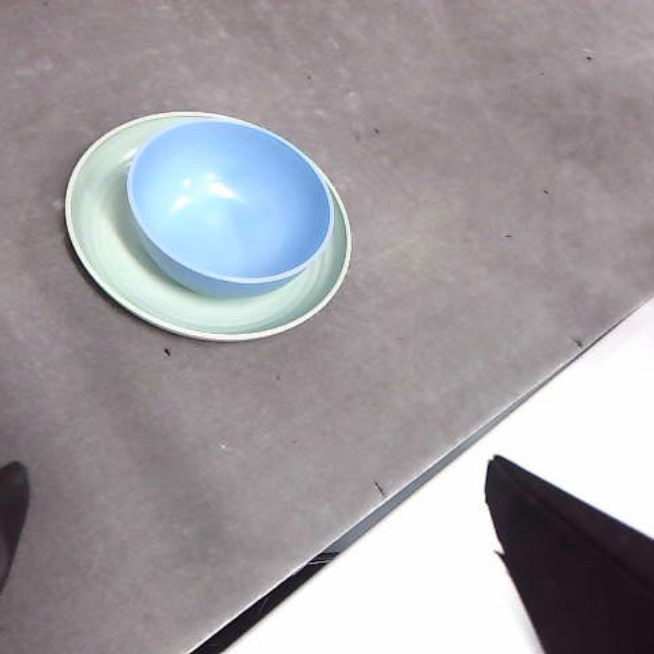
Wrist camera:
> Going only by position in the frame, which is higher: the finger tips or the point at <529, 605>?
In the frame, the finger tips appear higher than the point at <529, 605>.
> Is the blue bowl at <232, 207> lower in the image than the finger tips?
No.
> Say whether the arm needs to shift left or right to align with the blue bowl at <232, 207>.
The blue bowl at <232, 207>? left.
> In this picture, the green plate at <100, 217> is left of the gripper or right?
Looks like left.
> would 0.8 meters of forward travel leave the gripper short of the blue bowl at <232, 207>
no
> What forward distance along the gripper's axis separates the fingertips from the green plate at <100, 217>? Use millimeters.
Approximately 326 millimeters.
